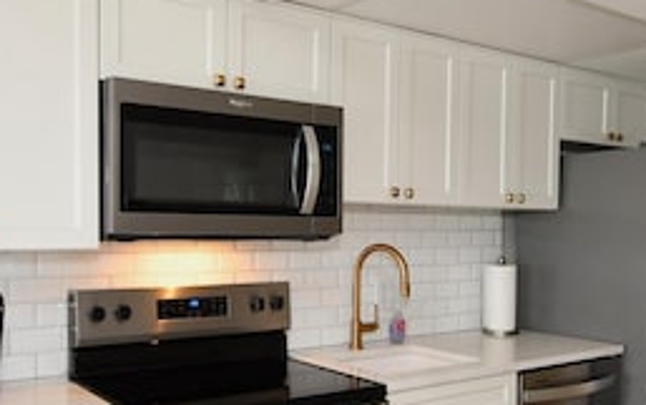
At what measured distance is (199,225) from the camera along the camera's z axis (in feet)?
7.64

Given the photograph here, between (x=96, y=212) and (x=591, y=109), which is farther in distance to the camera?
(x=591, y=109)

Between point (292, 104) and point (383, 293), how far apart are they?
41.1 inches

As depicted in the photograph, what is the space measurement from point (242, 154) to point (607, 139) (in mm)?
1981

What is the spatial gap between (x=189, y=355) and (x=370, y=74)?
3.81ft

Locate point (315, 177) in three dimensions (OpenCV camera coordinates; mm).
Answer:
(-22, -71, 2561)

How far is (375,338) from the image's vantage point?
126 inches

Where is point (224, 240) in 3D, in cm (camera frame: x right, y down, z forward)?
(-32, 13, 264)

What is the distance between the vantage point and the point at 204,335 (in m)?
2.63

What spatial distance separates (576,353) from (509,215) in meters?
0.92

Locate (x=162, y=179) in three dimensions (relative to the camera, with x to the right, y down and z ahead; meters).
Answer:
(-0.46, -0.06, 2.30)

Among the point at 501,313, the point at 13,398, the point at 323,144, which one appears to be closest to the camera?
the point at 13,398

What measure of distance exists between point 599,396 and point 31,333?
216 cm

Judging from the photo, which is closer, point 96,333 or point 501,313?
point 96,333

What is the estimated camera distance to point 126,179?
2.23 meters

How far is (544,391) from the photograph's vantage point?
9.44 feet

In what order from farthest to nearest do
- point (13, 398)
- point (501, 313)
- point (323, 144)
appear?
point (501, 313) → point (323, 144) → point (13, 398)

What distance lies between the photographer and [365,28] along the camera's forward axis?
2843 mm

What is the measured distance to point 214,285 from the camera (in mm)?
2697

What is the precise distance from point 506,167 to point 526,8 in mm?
736

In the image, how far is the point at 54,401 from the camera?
2084 mm

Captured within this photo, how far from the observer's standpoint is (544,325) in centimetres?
353
